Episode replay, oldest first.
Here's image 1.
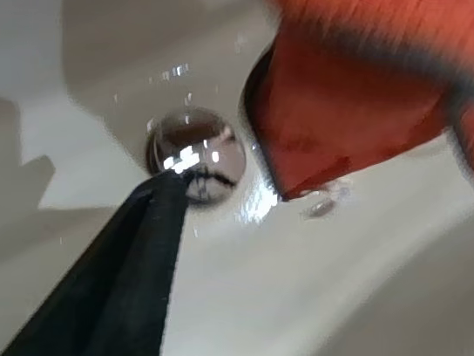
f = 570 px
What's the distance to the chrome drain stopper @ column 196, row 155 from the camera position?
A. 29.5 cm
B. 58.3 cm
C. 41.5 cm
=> C.
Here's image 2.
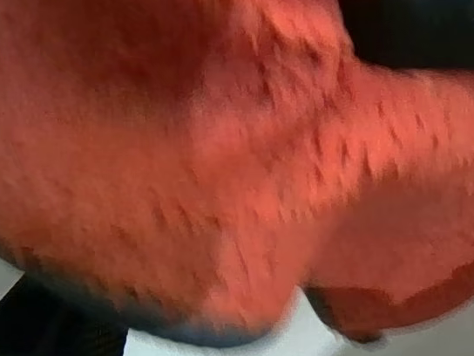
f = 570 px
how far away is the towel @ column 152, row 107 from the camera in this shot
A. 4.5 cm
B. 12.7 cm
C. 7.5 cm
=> C.
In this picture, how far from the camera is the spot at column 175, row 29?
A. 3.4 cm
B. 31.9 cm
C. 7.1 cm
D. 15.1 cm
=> C.
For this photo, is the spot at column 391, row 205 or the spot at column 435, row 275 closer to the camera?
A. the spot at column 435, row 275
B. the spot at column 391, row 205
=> B.
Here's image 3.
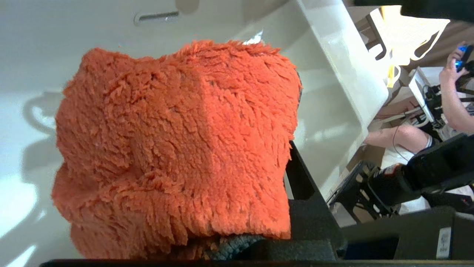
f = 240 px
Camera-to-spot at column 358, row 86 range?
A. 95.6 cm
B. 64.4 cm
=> B.
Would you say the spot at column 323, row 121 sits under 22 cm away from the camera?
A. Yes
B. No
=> B.
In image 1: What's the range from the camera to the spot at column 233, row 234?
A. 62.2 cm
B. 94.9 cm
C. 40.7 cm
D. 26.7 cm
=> C.
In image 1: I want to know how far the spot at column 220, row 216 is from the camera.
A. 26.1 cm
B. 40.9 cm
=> B.
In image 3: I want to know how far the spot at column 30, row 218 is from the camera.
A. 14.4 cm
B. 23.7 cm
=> B.
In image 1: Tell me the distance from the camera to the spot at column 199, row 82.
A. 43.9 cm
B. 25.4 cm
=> A.
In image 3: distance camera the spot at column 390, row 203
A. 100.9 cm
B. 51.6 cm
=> B.
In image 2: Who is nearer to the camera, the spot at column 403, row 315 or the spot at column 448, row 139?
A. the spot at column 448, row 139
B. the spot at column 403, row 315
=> A.
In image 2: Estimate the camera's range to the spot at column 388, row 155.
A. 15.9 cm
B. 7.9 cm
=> B.
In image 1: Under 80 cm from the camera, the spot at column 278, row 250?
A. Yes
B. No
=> A.
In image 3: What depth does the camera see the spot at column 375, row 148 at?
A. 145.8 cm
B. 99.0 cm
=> A.
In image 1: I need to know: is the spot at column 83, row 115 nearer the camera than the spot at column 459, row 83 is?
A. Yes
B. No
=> B.
